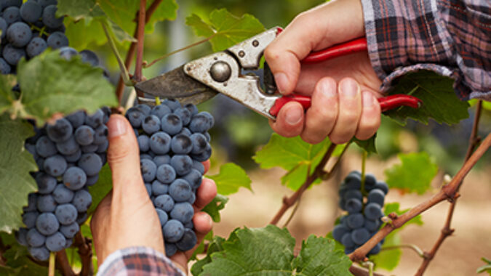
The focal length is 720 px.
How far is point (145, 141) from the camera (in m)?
0.463
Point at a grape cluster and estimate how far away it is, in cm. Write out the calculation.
Position in the image: (172, 163)
Endpoints: (168, 99), (181, 250)
Size in pixels = √((181 − 168)² + (250 − 99)²) = 152 px
Physical size ≈ 9.7 cm
Distance = focal length × physical size / size in pixels = 720 × 9.7 / 152 = 45.9 cm
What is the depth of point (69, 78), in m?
0.387
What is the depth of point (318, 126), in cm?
54.3
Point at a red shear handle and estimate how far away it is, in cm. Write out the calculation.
Position in the image: (382, 101)
Endpoints: (272, 107), (422, 102)
Size in pixels = √((422 − 272)² + (107 − 102)²) = 150 px
Physical size ≈ 11.4 cm
Distance = focal length × physical size / size in pixels = 720 × 11.4 / 150 = 54.7 cm
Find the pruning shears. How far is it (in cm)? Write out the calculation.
Position in the image: (248, 86)
Endpoints: (134, 86), (418, 99)
Size in pixels = √((418 − 134)² + (99 − 86)²) = 284 px
Physical size ≈ 21.4 cm
Distance = focal length × physical size / size in pixels = 720 × 21.4 / 284 = 54.3 cm
